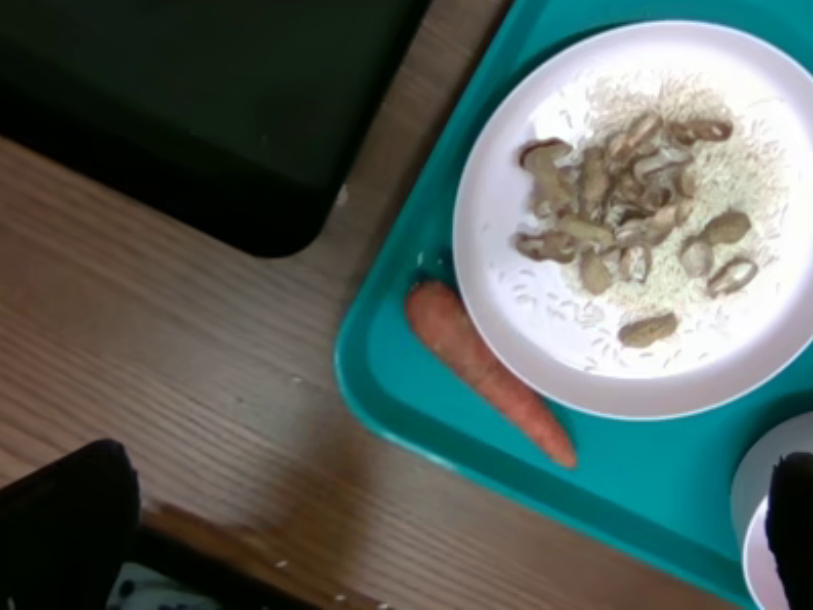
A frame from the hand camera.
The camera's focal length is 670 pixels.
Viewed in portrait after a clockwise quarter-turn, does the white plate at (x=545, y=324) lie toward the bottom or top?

bottom

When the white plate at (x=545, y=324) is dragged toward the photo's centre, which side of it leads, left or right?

left

